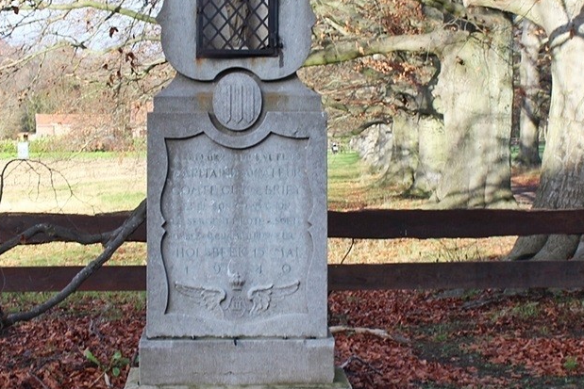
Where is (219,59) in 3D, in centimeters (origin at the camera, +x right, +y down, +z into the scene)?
(-42, -77, 561)

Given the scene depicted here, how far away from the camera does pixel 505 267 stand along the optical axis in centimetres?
960

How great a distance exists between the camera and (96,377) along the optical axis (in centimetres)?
706

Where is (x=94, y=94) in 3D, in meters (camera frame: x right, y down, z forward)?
(-3.81, -1.93, 18.80)

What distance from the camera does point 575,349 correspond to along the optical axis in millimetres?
8408

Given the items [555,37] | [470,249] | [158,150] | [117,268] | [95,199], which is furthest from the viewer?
[95,199]

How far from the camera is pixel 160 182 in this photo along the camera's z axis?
562 cm

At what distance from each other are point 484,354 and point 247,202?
12.0 ft

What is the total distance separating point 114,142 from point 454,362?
12405 millimetres

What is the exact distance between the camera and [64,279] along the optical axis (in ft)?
30.0

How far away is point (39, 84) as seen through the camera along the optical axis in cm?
1671

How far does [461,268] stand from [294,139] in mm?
4283

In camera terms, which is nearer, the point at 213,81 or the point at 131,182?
the point at 213,81

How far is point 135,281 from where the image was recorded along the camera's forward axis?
30.0 feet

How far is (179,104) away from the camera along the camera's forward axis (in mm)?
5615

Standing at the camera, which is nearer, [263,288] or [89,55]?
[263,288]

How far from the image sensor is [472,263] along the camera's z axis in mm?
9498

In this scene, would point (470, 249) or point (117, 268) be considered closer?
point (117, 268)

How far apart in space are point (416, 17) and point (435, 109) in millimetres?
4719

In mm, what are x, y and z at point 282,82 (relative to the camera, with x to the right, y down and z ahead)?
(-55, -649, 5664)

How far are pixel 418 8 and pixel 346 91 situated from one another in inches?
278

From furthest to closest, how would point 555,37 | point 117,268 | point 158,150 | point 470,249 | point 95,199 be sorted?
1. point 95,199
2. point 470,249
3. point 555,37
4. point 117,268
5. point 158,150

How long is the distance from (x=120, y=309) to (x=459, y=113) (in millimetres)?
9654
